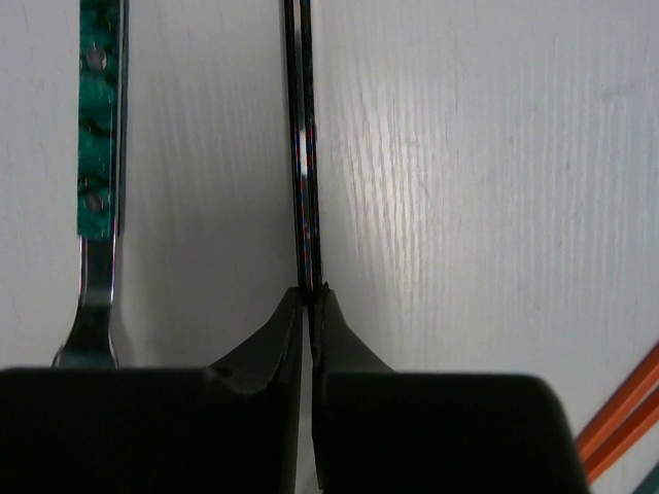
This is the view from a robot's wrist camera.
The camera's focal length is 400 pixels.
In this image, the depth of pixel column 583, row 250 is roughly 15 cm.
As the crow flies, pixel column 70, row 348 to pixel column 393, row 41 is 16 cm.
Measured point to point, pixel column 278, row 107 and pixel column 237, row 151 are 2 cm apart.
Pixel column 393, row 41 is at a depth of 14 cm.
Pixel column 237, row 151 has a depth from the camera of 14 cm.
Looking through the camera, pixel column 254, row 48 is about 14 cm away.
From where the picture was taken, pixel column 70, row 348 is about 14 cm away.
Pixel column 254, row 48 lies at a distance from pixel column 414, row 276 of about 10 cm.
